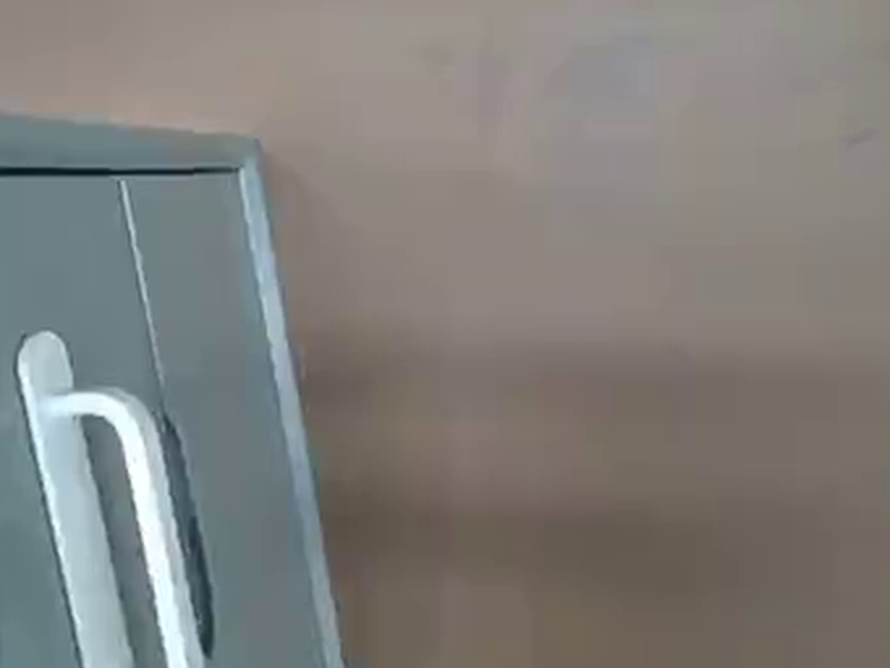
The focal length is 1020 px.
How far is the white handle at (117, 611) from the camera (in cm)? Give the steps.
Actual span ≈ 4.0 cm
Edge pixels: (75, 621), (190, 594)
Apparent span = √((190 − 75)² + (621 − 594)²) = 118 px
Distance = focal length × actual span ÷ apparent span = 1020 × 4.0 ÷ 118 = 34.6 cm
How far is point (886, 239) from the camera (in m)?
0.500
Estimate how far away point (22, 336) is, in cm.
32.8
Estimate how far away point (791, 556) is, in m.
0.542
